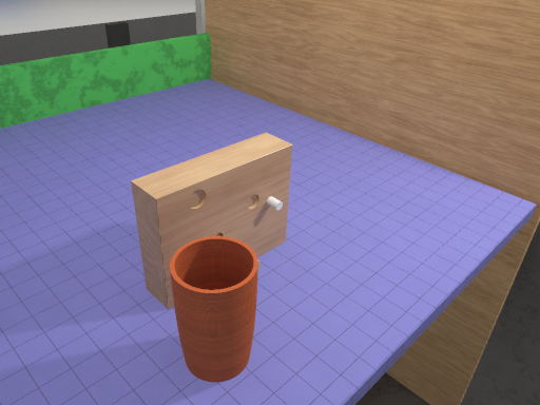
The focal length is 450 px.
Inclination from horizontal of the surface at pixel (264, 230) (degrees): 90°
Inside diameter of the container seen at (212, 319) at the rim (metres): 0.07 metres
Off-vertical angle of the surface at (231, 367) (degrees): 6°
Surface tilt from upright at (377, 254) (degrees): 90°
